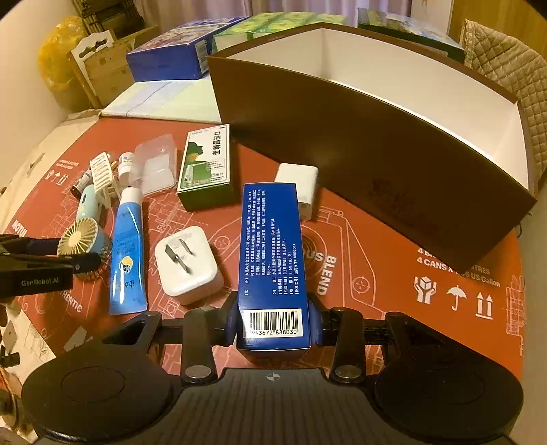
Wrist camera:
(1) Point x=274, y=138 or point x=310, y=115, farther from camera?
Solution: Point x=274, y=138
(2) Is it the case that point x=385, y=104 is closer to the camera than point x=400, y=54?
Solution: Yep
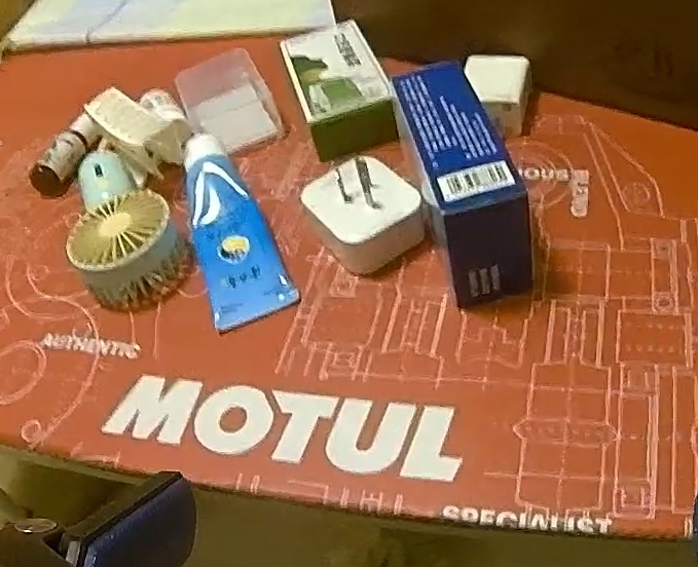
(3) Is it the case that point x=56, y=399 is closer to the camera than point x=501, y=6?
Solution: Yep
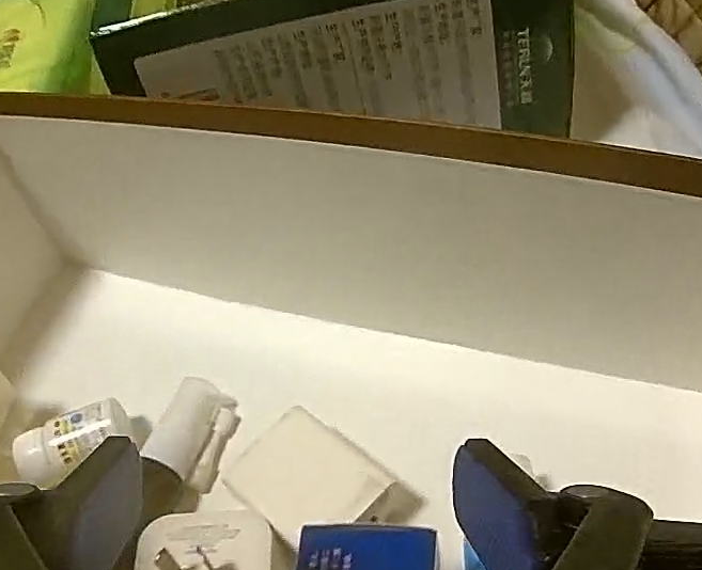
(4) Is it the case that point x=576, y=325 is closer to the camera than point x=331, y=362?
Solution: Yep
